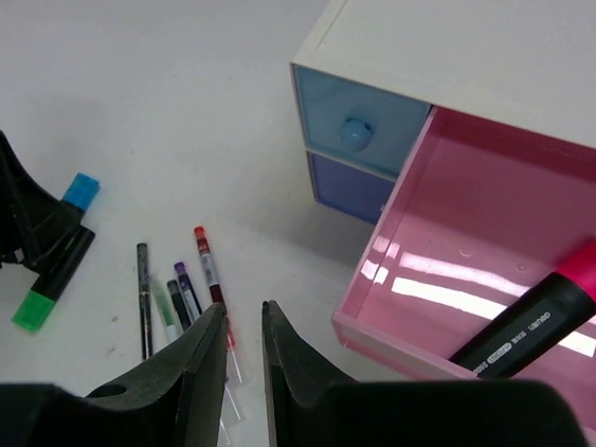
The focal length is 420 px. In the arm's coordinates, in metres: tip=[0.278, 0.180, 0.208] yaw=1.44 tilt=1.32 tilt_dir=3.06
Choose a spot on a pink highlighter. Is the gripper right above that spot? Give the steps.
Pink highlighter: pixel (559, 304)
Where the gripper would land: (303, 385)
Error right in the image ≈ 0.141 m
Error up in the image ≈ 0.019 m
Image right, in the arm's axes = (cos(yaw), sin(yaw)) = (cos(1.44), sin(1.44)) = (0.130, 0.991)
Image up, in the arm's axes = (-sin(yaw), cos(yaw)) = (-0.991, 0.130)
Move = error right * image right + error up * image up = 0.141 * (0.130, 0.991) + 0.019 * (-0.991, 0.130) = (0.000, 0.142) m
Target = tip + move = (0.278, 0.180) + (0.000, 0.142) = (0.278, 0.322) m
Length of the move = sqrt(0.000^2 + 0.142^2) = 0.142 m
Lined up (within 0.02 m)? 0.142 >= 0.02, so no
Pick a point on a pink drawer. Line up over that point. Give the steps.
Pink drawer: pixel (491, 203)
Where the gripper would land: (303, 385)
Error right in the image ≈ 0.127 m
Error up in the image ≈ 0.085 m
Image right, in the arm's axes = (cos(yaw), sin(yaw)) = (cos(1.44), sin(1.44)) = (0.130, 0.991)
Image up, in the arm's axes = (-sin(yaw), cos(yaw)) = (-0.991, 0.130)
Move = error right * image right + error up * image up = 0.127 * (0.130, 0.991) + 0.085 * (-0.991, 0.130) = (-0.068, 0.137) m
Target = tip + move = (0.278, 0.180) + (-0.068, 0.137) = (0.210, 0.317) m
Length of the move = sqrt((-0.068)^2 + 0.137^2) = 0.153 m
Lined up before the move (within 0.02 m)? 0.153 >= 0.02, so no
